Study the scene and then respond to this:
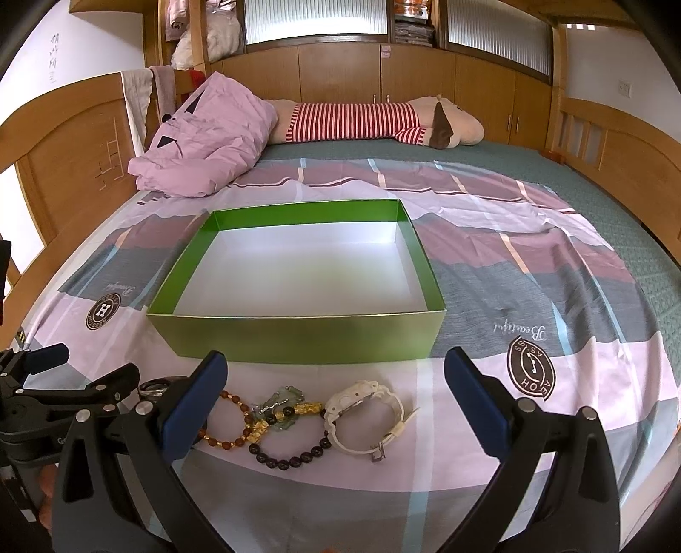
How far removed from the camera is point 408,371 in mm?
228

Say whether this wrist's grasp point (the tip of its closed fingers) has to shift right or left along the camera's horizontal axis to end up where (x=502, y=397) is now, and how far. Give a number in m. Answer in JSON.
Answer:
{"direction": "right", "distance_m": 0.053}

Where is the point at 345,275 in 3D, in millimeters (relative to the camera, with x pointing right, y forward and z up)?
(12, 332, 3)

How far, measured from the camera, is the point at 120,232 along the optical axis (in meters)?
0.470

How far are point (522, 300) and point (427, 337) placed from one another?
17.3cm

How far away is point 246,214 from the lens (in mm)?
348

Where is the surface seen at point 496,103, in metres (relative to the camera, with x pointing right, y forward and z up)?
(0.823, 0.943, 0.896)

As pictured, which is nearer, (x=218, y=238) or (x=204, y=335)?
(x=204, y=335)

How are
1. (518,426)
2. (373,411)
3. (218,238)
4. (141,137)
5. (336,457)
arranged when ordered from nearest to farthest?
(518,426) → (336,457) → (373,411) → (218,238) → (141,137)

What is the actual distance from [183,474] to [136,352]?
0.510ft

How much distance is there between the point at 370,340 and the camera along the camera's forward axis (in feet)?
0.694

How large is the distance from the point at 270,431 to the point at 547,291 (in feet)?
1.255

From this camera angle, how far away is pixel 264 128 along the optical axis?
2.435 ft

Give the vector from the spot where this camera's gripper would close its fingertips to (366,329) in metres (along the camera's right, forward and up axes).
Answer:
(0.023, 0.073, -0.005)

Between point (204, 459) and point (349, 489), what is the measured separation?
124mm

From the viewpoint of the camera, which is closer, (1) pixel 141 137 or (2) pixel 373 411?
(2) pixel 373 411

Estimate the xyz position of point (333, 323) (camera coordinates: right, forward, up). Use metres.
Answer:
(-0.003, 0.197, -0.035)

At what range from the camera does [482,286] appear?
0.301 meters

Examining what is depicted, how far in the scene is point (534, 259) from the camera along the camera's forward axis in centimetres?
33.9

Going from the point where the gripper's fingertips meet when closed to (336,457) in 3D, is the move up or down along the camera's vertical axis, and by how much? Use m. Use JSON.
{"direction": "down", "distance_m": 0.106}

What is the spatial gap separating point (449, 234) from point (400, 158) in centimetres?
44.7

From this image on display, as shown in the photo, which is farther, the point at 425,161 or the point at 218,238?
the point at 425,161

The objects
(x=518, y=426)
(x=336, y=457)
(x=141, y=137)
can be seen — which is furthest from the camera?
(x=141, y=137)

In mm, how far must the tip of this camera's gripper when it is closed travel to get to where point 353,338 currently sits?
82

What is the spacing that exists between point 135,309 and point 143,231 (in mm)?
262

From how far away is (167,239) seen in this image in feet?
1.428

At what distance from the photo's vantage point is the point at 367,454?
17.2 centimetres
